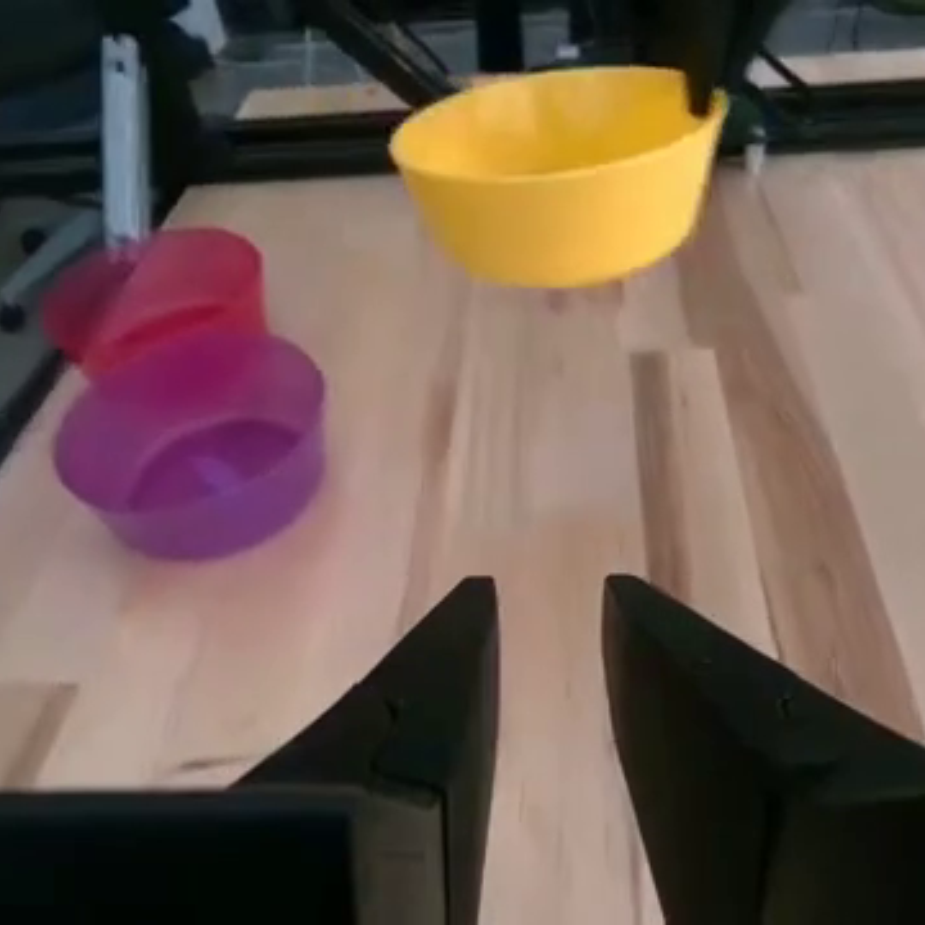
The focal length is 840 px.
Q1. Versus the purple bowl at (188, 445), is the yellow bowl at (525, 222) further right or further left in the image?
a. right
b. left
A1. a. right

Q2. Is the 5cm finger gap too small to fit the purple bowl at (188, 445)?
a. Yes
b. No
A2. a. Yes

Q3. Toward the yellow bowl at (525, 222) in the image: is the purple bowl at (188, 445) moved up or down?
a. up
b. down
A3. a. up

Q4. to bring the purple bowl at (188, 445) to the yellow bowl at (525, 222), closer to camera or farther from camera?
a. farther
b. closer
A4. b. closer

